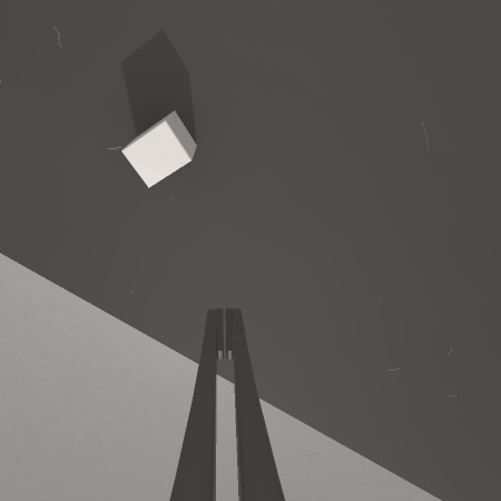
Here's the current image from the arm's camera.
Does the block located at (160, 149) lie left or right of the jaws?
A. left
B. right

A. left

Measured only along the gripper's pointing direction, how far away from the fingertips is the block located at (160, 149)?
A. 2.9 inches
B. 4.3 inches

B. 4.3 inches

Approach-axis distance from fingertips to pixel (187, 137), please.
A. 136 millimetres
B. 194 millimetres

A. 136 millimetres

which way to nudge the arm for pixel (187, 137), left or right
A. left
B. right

A. left

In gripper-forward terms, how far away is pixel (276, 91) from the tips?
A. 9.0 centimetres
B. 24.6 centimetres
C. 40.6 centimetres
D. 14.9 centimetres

D. 14.9 centimetres

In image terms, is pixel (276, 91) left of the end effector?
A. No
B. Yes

A. No

